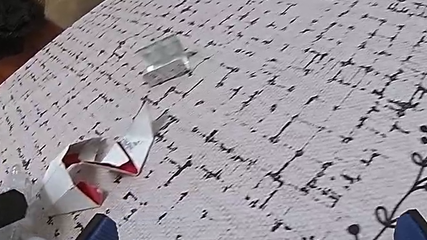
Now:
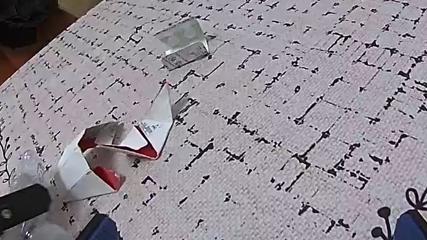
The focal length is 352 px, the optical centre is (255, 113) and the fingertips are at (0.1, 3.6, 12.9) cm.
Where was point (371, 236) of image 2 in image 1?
out of view
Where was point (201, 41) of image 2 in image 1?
[182, 58]
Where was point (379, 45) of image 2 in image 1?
[354, 63]
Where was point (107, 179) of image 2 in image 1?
[90, 194]
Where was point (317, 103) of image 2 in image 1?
[292, 121]
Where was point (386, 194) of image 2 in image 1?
[356, 212]
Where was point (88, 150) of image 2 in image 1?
[71, 165]
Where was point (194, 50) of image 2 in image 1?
[175, 67]
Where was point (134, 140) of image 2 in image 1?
[116, 156]
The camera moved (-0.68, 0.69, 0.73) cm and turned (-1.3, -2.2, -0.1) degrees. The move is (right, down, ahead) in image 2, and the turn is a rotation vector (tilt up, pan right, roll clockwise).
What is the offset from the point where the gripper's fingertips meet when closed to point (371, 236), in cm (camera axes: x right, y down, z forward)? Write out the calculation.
Match in image 1: out of view, so can't triangulate
Depth by eye ≈ 15.4 cm
Right of the camera ≈ 5.6 cm
Down from the camera ≈ 5.9 cm
From the fingertips = (right, down, depth) - fingertips = (5.6, 5.9, 15.4) - (0.1, 3.6, 12.9) = (5.5, 2.3, 2.5) cm
If I closed now, would that point be between the fingertips? no
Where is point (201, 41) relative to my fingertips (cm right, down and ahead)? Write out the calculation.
Match in image 1: (182, 58)
Lens distortion: small
Without the rotation = (182, 58) rotated by (1.3, 2.2, 0.1) degrees = (196, 50)
Disparity in y = 50 - 41 = 9 px, too small to triangulate
Depth by eye ≈ 31.5 cm
Right of the camera ≈ -4.9 cm
Down from the camera ≈ -6.6 cm
From the fingertips = (right, down, depth) - fingertips = (-4.9, -6.6, 31.5) - (0.1, 3.6, 12.9) = (-5.0, -10.2, 18.6) cm
If I closed now, would that point be between the fingertips? no
